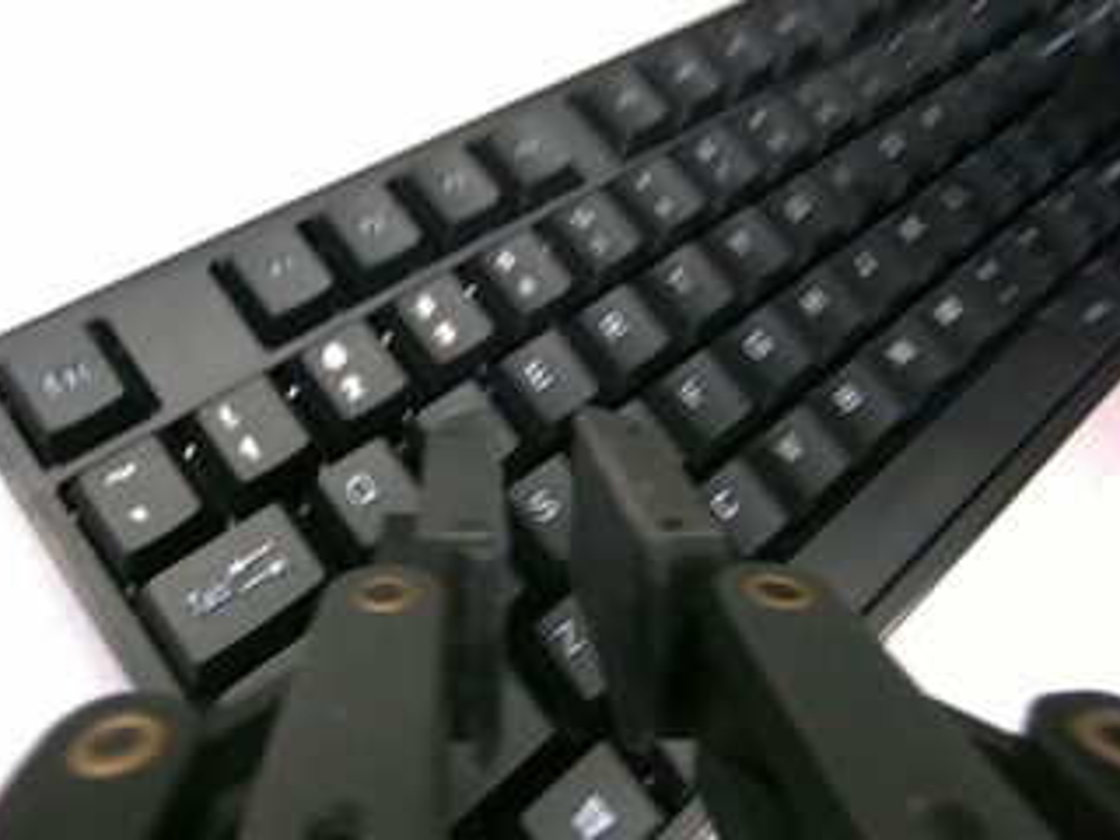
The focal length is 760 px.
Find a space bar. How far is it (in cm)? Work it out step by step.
Location: (862, 551)
Endpoints: (926, 429), (983, 486)
Apparent size = sqrt((983 - 926)^2 + (486 - 429)^2) = 81 px
Real size: about 1.6 cm
Depth = focal length * real size / apparent size = 760 * 1.6 / 81 = 15.0 cm
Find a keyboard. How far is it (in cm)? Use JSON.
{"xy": [820, 239], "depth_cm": 16.2}
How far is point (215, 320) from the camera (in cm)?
12.7
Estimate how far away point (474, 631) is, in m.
0.075
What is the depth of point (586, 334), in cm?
14.0
